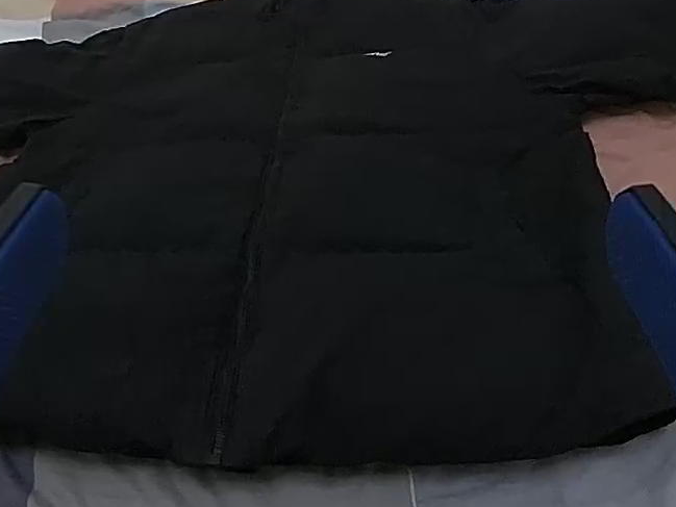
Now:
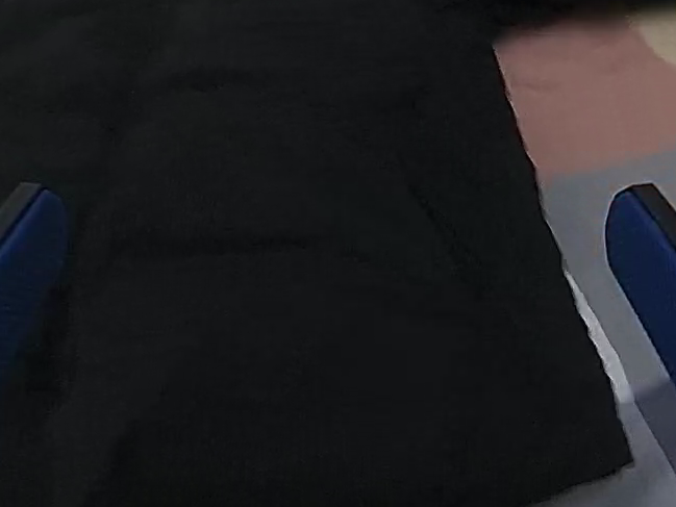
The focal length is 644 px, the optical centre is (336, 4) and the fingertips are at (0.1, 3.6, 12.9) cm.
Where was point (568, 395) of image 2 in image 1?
[636, 365]
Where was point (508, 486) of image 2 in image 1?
[595, 422]
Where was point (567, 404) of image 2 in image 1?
[636, 370]
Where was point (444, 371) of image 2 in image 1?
[545, 346]
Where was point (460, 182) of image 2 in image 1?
[556, 219]
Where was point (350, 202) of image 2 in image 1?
[471, 227]
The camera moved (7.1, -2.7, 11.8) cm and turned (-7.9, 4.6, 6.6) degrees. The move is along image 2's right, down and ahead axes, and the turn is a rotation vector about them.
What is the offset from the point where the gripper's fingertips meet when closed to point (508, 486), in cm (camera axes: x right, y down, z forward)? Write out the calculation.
Same point in image 1: (595, 422)
Lens distortion: too large to triangulate
Depth by eye ≈ 20.2 cm
Right of the camera ≈ 7.1 cm
Down from the camera ≈ 19.9 cm
From the fingertips = (right, down, depth) − fingertips = (7.1, 19.9, 20.2) − (0.1, 3.6, 12.9) = (7.0, 16.3, 7.3) cm
Between the fingers? no
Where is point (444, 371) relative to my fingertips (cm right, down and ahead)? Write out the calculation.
Same point in image 1: (545, 346)
Lens distortion: large, but it has little effect on this depth
Corrected for the turn = (545, 346) rotated by (7.9, -4.6, -6.6) degrees = (509, 212)
Parallax in y = 212 − 371 = -159 px
Pixels from centre = 212 − 4 = 208 px
Depth = (focal length × move down − pixels from centre × move ahead) / parallax = (644 × (-2.7) − 208 × 11.8) / (-159) = (-1738.8 − 2454.4) / (-159) = -4193.2 / (-159) = 26.4 cm
Right of the camera ≈ 5.1 cm
Down from the camera ≈ 17.3 cm
From the fingertips = (right, down, depth) − fingertips = (5.1, 17.3, 26.4) − (0.1, 3.6, 12.9) = (5.0, 13.7, 13.5) cm
Between the fingers? no
